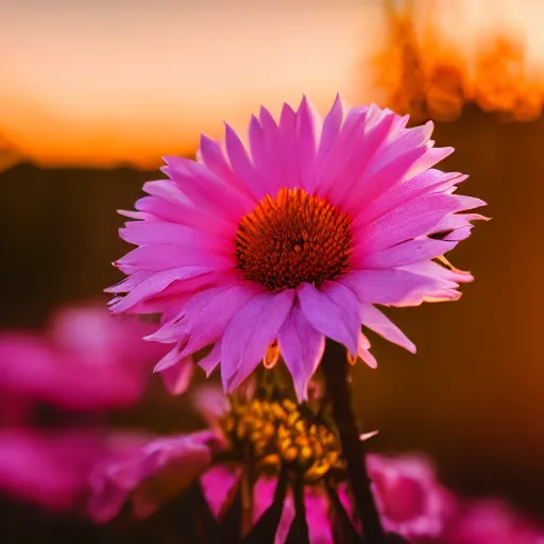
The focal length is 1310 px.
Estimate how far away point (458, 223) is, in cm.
27.4
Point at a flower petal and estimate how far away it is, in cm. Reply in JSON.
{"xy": [252, 335], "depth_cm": 26.5}
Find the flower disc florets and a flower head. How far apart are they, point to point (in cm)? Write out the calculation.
Flower disc florets: pixel (283, 439), depth ≈ 29.3 cm
Flower head: pixel (293, 238), depth ≈ 31.3 cm
Gap across the image ≈ 4.6 cm
Depth gap = 31.3 - 29.3 = 2.0 cm
Distance = √(gap across the image² + depth gap²) = √(4.6² + 2.0²) = 5.0 cm
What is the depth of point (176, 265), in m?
0.286
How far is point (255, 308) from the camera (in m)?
0.277
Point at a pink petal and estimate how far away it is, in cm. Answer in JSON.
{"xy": [403, 193], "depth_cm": 28.4}
